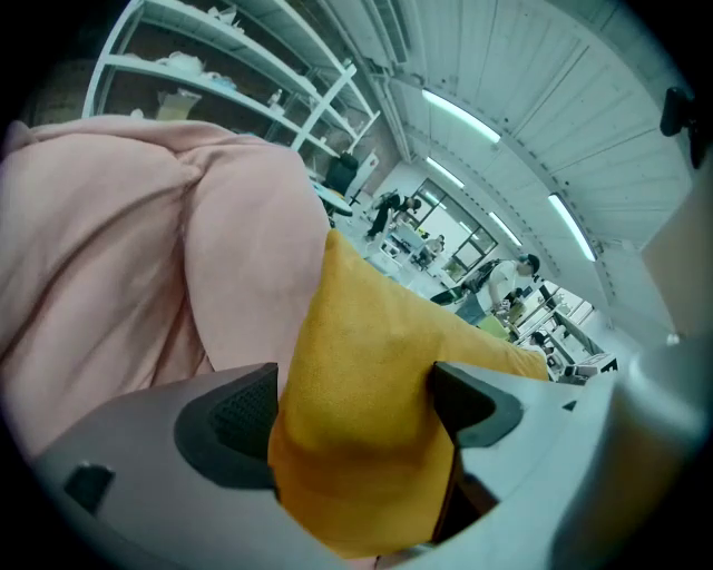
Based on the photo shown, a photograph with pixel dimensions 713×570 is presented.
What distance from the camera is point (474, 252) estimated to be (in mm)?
4865

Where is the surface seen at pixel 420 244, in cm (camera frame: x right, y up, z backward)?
(123.5, 74.9, -320.6)

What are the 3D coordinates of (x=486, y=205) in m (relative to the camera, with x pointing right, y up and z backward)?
(3.725, 2.237, -3.965)

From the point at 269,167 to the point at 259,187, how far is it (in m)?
0.027

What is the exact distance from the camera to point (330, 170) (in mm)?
2161

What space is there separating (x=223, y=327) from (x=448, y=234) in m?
6.050

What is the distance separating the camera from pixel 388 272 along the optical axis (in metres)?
1.577

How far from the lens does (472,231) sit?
473.8cm

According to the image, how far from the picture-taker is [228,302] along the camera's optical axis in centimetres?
11.9

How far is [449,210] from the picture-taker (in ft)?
16.003

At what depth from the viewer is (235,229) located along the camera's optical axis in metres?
0.116

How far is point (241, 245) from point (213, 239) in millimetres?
24

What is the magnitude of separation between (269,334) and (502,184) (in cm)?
444.4

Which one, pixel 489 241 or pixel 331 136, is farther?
pixel 489 241

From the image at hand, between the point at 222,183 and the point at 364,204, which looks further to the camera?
the point at 364,204

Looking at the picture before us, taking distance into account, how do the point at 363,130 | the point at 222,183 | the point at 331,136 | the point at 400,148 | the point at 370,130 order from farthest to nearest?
the point at 400,148 > the point at 370,130 > the point at 331,136 > the point at 363,130 > the point at 222,183

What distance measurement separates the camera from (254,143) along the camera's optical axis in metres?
0.122

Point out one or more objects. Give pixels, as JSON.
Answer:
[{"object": "cushion", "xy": [367, 366]}]
